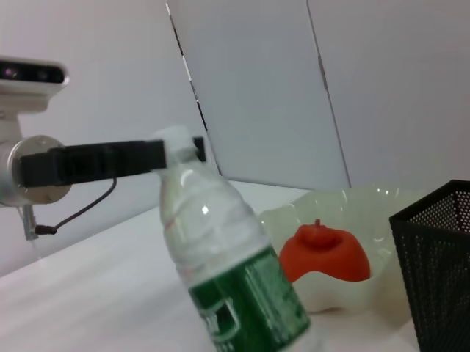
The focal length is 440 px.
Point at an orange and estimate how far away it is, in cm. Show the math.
Position in the image: (327, 253)
Edge pixels: (280, 251), (363, 250)
Apparent size = √((363 - 280)² + (251 - 250)²) = 83 px
Actual size ≈ 7.8 cm
Distance from the camera = focal length × actual size / apparent size = 440 × 7.8 / 83 = 41.3 cm
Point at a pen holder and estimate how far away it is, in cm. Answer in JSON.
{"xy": [440, 257], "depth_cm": 27.6}
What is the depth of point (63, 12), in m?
0.81
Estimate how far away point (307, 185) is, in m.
0.76
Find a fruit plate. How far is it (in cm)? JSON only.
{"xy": [374, 202], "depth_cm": 51.6}
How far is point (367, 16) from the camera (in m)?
0.53
